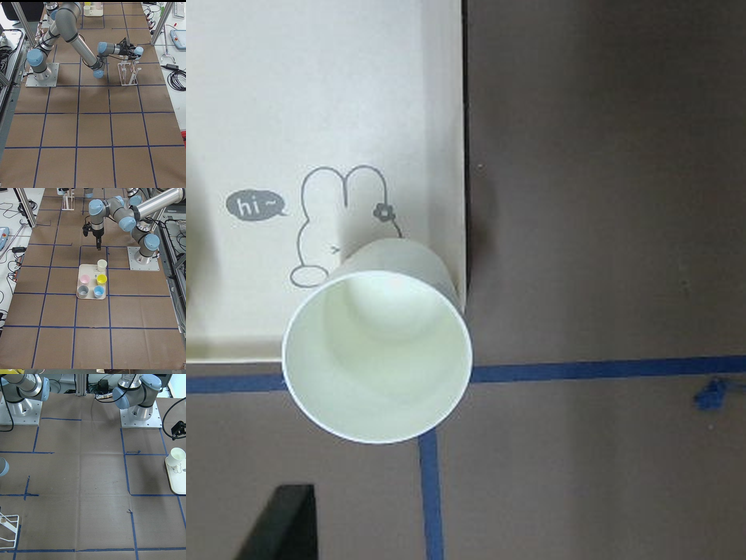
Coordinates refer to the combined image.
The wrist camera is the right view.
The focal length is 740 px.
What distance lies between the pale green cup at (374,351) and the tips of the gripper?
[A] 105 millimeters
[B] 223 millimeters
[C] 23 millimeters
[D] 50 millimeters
B
